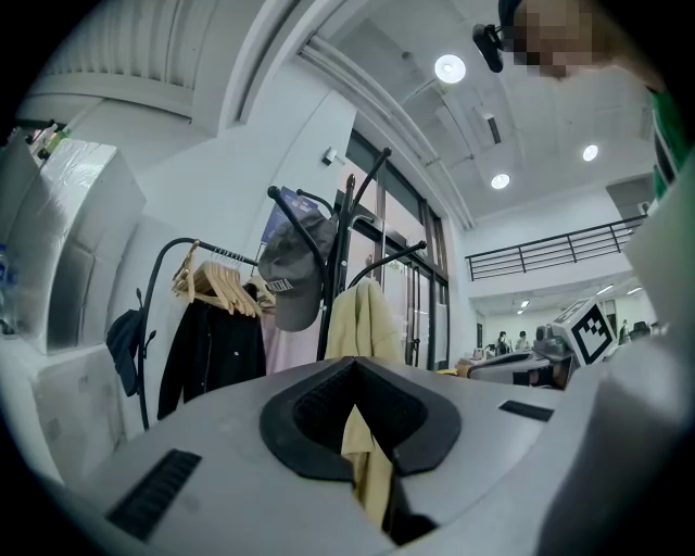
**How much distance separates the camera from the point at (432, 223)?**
Approximately 12.7 feet.

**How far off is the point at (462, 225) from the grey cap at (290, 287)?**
Straight line: 19.4 feet.

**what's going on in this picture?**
a fisheye view of a bright indoor space with a clothing rack and a black coat stand by a white wall, a gripper in the foreground, and a person with a blurred face at the top right.

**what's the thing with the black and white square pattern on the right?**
it's a white block-like object with a printed visual marker on it.

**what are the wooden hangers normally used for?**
hanging up clothes

